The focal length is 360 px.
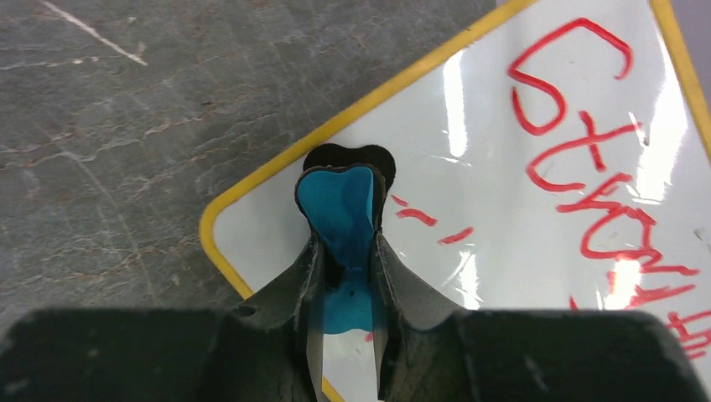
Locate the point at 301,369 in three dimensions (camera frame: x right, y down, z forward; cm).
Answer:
(-0.9, 2.9, 6.2)

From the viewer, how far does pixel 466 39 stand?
0.139 metres

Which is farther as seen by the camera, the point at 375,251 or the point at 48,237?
the point at 48,237

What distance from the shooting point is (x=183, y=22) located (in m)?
0.196

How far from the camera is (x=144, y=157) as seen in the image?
177 mm

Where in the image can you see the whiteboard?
(495, 250)

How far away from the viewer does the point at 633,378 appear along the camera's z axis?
0.031m

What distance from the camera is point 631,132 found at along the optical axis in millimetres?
152

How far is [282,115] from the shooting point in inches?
8.73

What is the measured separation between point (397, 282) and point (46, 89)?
0.576 feet

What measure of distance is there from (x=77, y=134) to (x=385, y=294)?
6.36 inches

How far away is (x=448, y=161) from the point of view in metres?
0.156

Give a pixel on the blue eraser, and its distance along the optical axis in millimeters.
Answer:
(339,205), 130 millimeters

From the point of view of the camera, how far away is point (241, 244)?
16.4 cm

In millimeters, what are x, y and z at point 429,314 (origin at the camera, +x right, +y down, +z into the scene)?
(15, 22, 72)

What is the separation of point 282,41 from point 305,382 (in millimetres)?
214

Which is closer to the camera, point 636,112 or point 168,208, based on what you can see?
point 636,112

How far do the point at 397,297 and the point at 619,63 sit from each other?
5.38 inches

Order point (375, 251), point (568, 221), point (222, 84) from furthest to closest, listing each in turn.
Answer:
1. point (222, 84)
2. point (568, 221)
3. point (375, 251)
